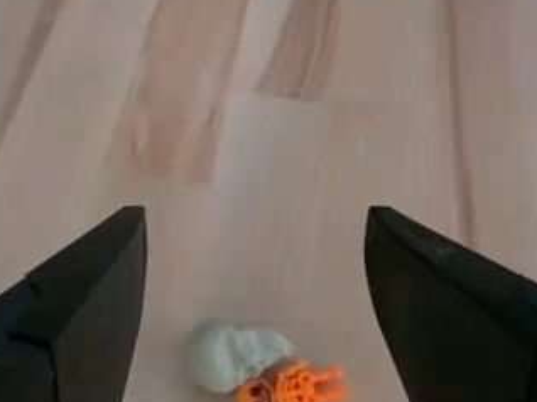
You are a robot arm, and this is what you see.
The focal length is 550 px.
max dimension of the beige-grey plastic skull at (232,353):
2.6cm.
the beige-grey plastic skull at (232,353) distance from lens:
17.0cm.
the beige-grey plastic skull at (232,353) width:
1.9cm.
